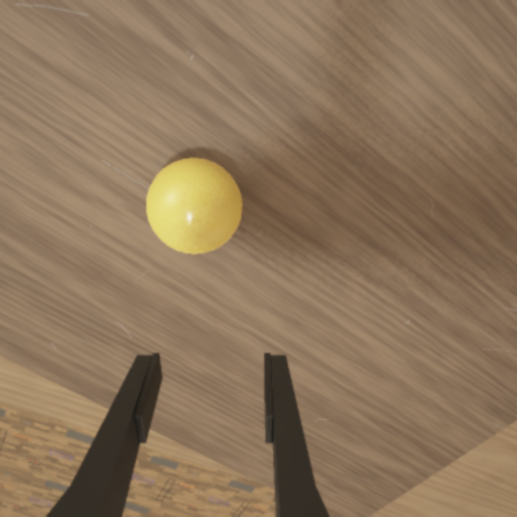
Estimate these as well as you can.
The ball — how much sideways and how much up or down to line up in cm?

Left 1.9 cm / up 1.1 cm

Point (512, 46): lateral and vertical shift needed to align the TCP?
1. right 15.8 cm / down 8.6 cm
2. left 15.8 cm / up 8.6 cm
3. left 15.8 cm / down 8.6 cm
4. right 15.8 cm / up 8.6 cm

4. right 15.8 cm / up 8.6 cm

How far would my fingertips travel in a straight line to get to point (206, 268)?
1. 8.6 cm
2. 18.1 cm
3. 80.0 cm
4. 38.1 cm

2. 18.1 cm

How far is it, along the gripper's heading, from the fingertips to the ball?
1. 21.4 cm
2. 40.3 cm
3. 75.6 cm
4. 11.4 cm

4. 11.4 cm

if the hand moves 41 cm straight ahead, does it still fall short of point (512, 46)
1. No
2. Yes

1. No

